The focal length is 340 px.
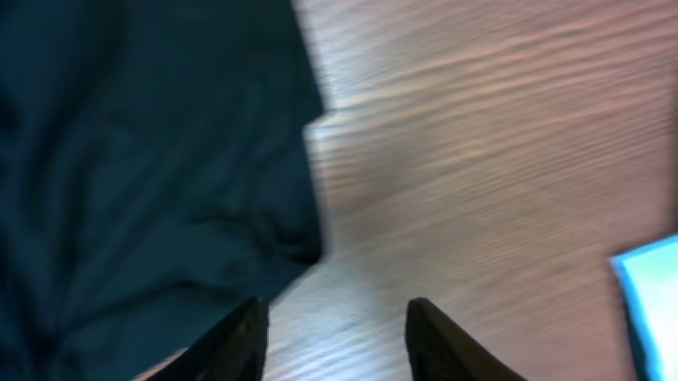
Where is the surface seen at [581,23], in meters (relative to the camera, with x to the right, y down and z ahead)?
(0.168, -0.113, 0.233)

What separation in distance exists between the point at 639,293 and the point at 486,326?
10.8 cm

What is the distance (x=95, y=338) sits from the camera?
259mm

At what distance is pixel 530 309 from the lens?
0.263 meters

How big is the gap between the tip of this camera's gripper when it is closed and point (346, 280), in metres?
0.166

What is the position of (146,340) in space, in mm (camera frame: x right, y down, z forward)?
(-145, 116, 260)

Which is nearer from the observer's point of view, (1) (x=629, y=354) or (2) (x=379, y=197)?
(2) (x=379, y=197)

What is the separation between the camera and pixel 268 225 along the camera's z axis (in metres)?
0.250

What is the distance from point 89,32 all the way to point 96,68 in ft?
0.077

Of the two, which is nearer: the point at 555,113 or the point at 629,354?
the point at 555,113

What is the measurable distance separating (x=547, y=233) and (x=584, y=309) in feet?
0.230

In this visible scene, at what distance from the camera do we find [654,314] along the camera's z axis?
0.246 metres

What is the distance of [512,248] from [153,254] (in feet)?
0.874

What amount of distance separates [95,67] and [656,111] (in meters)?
0.394

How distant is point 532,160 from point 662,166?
9.6 cm

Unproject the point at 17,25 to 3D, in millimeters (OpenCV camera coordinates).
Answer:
(-213, -109, 229)

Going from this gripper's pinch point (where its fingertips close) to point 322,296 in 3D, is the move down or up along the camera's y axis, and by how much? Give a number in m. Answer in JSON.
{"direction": "down", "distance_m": 0.046}

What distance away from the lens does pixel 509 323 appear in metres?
0.264

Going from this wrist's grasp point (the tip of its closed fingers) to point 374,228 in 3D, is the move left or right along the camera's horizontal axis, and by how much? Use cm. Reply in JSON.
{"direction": "right", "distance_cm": 2.8}

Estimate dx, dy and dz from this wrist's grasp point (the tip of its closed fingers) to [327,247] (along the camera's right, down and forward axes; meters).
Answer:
(-0.006, 0.008, 0.159)

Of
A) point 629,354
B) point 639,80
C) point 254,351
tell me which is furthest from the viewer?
point 629,354

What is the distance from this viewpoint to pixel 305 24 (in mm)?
231

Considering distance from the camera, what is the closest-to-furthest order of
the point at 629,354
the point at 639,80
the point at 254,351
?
the point at 254,351
the point at 639,80
the point at 629,354

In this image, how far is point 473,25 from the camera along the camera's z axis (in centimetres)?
23.3

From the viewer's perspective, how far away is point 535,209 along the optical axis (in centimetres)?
25.1

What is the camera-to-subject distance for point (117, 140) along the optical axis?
240 millimetres
